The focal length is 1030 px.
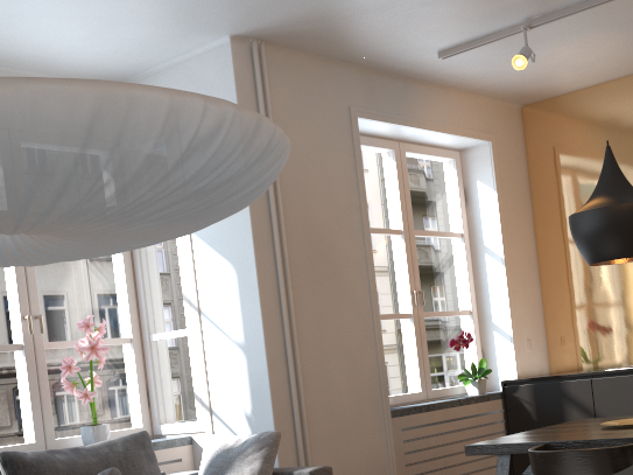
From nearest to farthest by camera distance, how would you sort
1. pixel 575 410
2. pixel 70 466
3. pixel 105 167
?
pixel 105 167, pixel 70 466, pixel 575 410

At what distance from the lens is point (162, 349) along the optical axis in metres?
32.0

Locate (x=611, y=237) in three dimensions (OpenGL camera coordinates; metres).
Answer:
(1.27, 0.00, -4.46)

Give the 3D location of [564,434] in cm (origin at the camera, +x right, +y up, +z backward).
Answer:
(108, -85, -441)

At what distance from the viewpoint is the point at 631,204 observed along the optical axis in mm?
4440

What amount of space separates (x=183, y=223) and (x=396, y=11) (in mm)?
2990

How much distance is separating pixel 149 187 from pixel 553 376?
471cm

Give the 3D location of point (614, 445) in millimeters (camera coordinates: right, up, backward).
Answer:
(1180, -813, -3980)

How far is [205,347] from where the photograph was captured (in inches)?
214

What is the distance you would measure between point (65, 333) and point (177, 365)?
7.43m

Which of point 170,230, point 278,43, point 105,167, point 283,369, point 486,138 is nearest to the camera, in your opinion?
point 105,167

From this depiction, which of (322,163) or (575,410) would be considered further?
(575,410)

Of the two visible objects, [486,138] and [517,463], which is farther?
[486,138]

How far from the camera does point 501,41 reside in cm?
594

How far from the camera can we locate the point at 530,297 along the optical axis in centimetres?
720

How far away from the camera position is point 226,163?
2.30 meters

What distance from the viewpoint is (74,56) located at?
5.41 m

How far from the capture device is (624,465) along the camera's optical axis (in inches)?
147

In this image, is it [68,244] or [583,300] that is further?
[583,300]

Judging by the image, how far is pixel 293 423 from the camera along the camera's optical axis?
5.20 m

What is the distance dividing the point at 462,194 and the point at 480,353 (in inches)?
43.1

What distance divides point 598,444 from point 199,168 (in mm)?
2446

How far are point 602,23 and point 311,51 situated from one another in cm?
160
